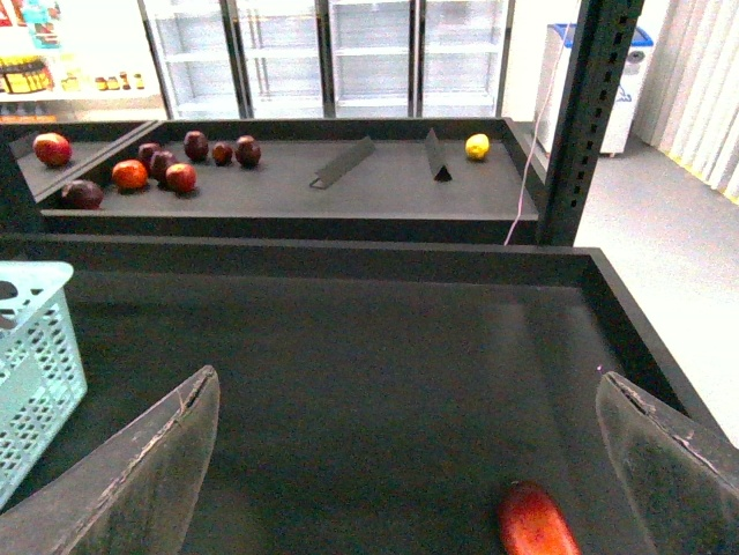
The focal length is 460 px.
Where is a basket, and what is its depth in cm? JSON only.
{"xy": [42, 376], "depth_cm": 51.7}
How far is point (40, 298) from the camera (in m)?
0.487
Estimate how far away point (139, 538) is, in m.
0.071
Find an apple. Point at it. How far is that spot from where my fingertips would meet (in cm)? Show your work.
Where the fingertips would meet: pixel (405, 386), depth ≈ 10.0 cm
Apple: pixel (52, 149), depth ≈ 131.9 cm
Ahead = object depth - fingertip depth = 131.9 - 10.0 = 121.9 cm
Right of the fingertips ≈ -92.7 cm
Down from the fingertips ≈ -40.8 cm
Distance = sqrt(ahead^2 + right^2 + down^2) = sqrt(121.9^2 + (-92.7)^2 + (-40.8)^2) = 158.5 cm
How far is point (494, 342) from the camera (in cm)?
69.2
